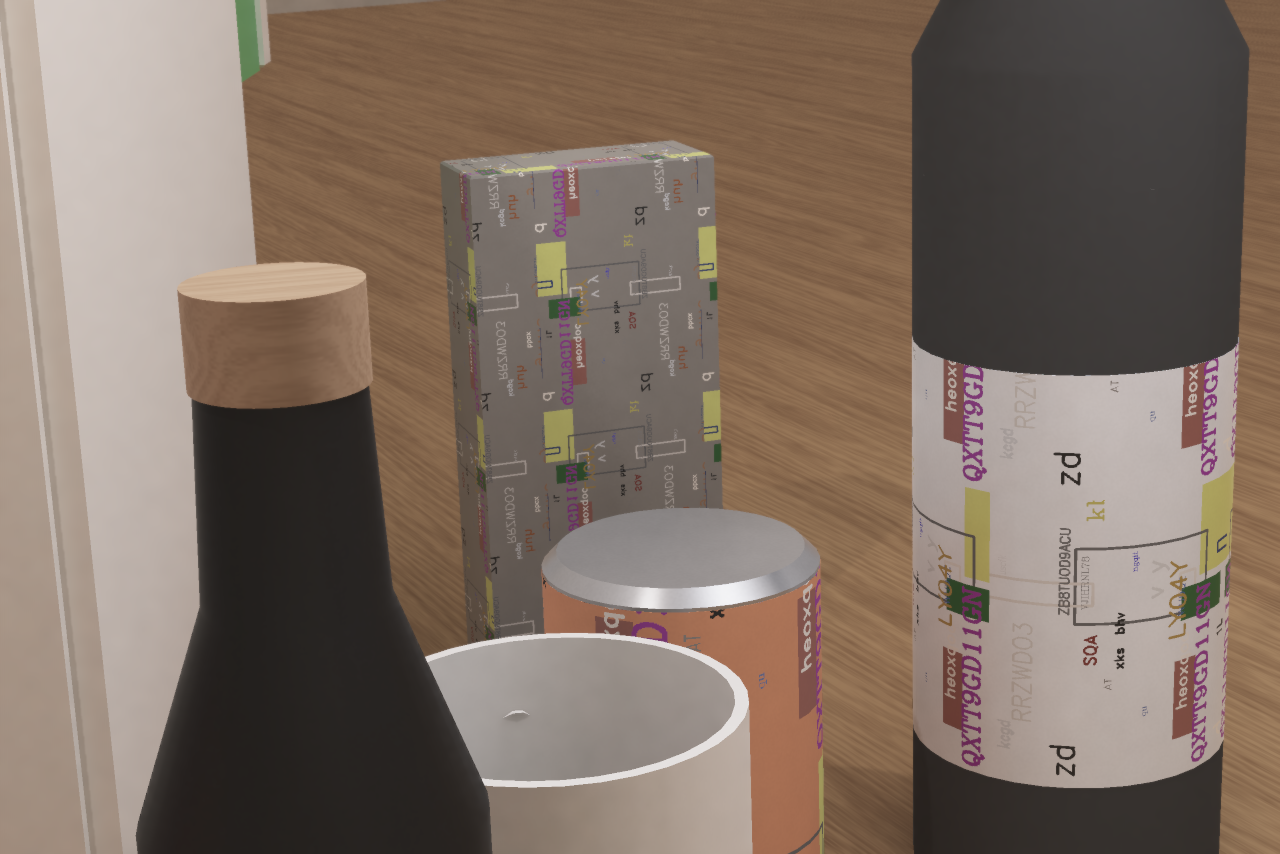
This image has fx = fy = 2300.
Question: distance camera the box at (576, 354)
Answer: 77.1 cm

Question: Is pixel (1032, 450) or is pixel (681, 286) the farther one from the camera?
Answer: pixel (681, 286)

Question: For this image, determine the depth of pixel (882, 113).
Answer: 211.5 cm

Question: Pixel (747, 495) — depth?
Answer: 101.5 cm

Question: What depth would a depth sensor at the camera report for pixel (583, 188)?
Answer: 75.7 cm

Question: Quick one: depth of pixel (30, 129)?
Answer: 49.2 cm

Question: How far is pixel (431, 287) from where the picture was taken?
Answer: 145.4 cm

